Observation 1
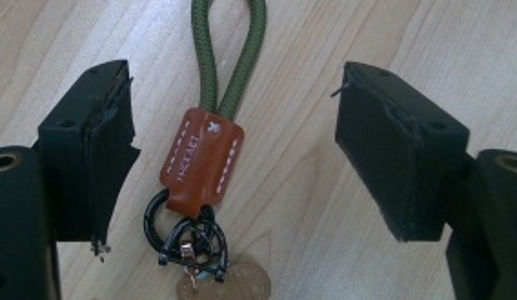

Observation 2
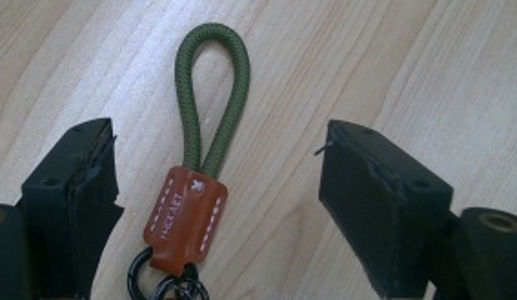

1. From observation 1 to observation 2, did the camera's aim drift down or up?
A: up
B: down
A
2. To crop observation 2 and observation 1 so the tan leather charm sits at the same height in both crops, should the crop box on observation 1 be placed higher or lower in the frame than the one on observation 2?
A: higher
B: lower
A
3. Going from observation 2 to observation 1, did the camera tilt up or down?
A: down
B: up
A
